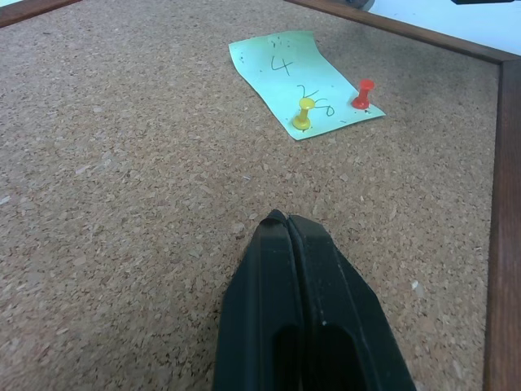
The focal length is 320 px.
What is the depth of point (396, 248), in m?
0.11
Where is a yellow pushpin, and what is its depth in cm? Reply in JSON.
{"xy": [302, 112], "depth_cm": 13.8}
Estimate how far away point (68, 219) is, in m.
0.10
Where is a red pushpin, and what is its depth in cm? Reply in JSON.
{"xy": [361, 93], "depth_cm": 15.1}
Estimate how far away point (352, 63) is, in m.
0.18
